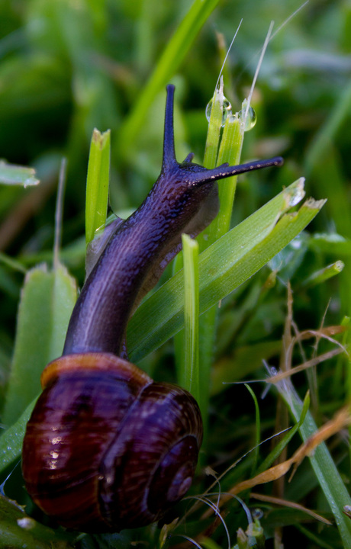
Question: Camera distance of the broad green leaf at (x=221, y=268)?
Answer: The camera is 0.08 m from the broad green leaf at (x=221, y=268).

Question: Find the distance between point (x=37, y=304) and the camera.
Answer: That's 0.09 m.

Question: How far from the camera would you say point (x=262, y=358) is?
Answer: I'd say 0.09 m.

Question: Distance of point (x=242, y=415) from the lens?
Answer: Roughly 0.09 m.

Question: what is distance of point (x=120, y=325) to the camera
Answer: I'd say 0.07 m.

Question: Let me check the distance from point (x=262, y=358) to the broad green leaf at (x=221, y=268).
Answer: Around 0.02 m, point to point.

